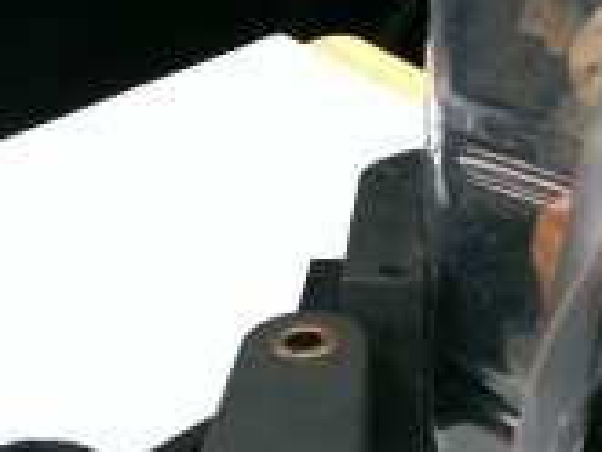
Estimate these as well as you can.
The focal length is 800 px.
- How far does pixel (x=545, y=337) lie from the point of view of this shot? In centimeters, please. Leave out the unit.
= 7.6
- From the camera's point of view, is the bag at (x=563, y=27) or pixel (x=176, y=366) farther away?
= pixel (x=176, y=366)
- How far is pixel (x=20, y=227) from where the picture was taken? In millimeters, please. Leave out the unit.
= 422
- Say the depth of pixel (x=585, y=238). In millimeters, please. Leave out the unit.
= 72
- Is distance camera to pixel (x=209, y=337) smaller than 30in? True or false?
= True.
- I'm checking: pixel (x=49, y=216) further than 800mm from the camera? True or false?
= False.
